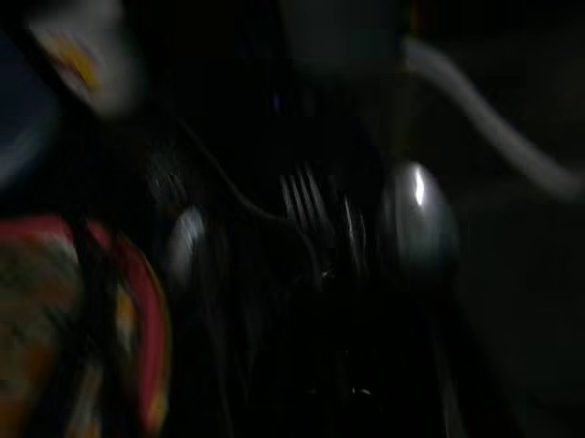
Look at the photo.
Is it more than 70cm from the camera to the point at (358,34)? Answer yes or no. no
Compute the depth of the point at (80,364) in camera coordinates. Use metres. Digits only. 0.170
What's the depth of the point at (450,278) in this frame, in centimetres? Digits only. 13.1
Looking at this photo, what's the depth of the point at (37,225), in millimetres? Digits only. 234
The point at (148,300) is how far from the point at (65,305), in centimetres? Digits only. 4.5
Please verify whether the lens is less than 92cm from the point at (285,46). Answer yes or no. yes
